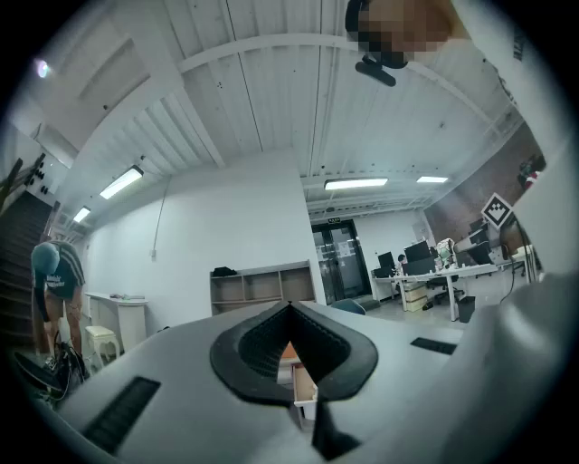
Which would the camera see as farther away: the spot at column 309, row 125 or the spot at column 208, row 308?
That would be the spot at column 309, row 125.
What distance separates the spot at column 403, row 163 from the camera in metres?
Estimated at 2.06 metres.
How much distance separates the camera from the spot at column 278, row 230 in metres?
Somewhere near 1.29 metres.
